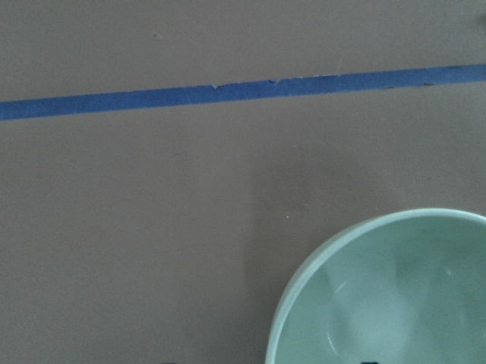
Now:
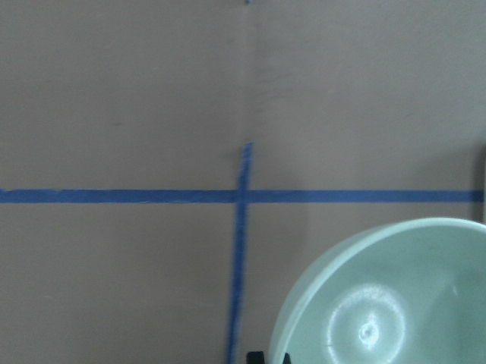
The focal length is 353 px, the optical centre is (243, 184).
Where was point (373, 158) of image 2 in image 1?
out of view
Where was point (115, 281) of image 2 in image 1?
out of view
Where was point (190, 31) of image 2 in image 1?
out of view
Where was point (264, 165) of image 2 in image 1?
out of view
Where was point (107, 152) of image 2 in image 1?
out of view
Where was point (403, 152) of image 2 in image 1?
out of view
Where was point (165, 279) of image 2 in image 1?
out of view
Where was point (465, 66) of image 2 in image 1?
out of view
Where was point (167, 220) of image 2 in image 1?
out of view
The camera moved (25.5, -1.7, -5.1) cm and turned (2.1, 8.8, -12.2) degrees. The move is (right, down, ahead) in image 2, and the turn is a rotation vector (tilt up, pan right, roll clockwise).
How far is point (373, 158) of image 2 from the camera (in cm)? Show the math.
Match in image 1: out of view, so can't triangulate
Estimated depth: about 30.9 cm
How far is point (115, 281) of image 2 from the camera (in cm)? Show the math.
Match in image 1: out of view, so can't triangulate
Estimated depth: about 27.1 cm
